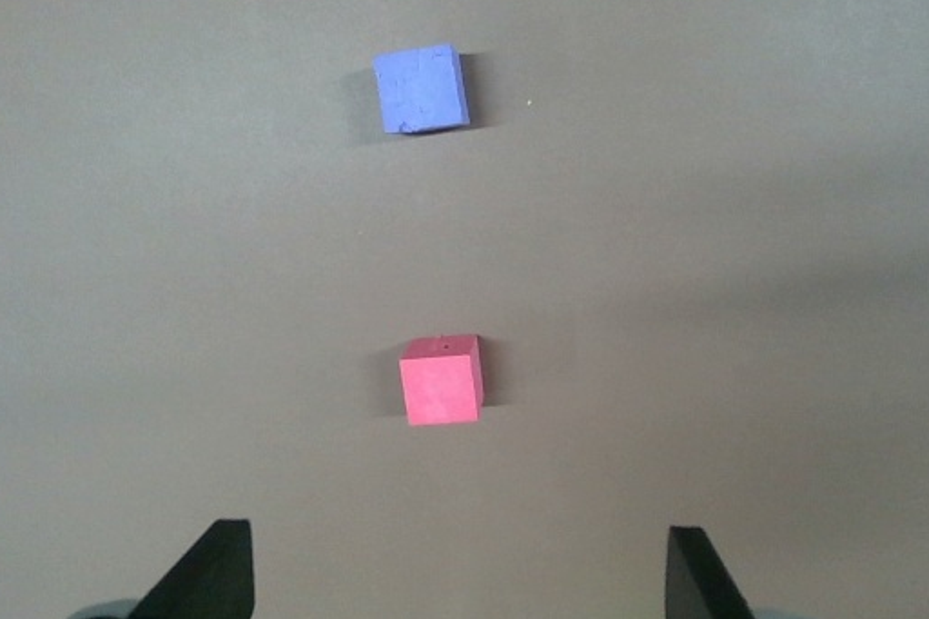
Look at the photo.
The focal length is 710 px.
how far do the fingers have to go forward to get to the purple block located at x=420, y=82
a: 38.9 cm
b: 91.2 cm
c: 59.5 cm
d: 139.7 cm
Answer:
a
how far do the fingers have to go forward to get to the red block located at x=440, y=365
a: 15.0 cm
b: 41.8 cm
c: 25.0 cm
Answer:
b
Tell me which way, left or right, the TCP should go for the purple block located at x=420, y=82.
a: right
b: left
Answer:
b
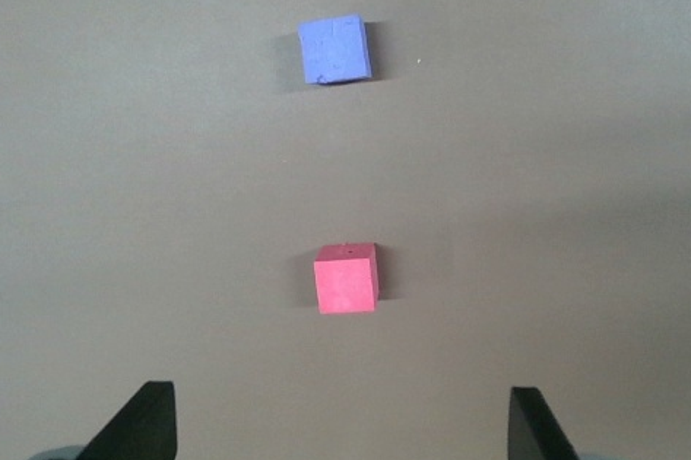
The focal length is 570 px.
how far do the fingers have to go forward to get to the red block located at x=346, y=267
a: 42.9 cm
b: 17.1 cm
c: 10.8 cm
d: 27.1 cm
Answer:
a
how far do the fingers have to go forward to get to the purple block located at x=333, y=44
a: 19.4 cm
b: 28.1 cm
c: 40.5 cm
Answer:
c
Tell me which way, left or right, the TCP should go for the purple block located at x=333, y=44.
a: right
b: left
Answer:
b
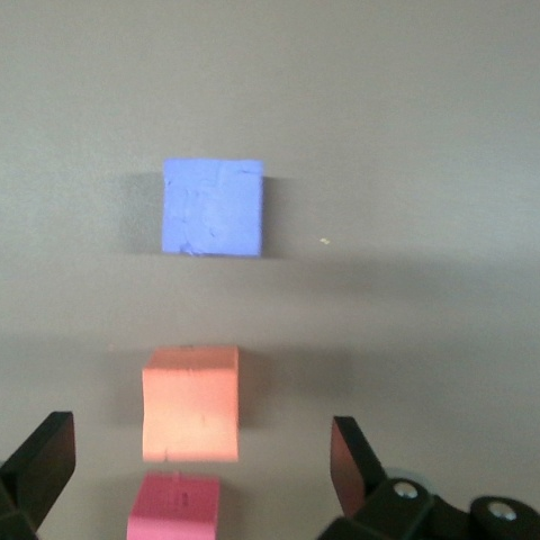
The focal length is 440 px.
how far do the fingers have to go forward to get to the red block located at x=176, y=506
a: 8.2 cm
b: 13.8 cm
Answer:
b
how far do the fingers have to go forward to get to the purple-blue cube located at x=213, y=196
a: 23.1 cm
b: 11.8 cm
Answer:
b
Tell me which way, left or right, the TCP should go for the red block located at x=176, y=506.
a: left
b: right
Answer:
a
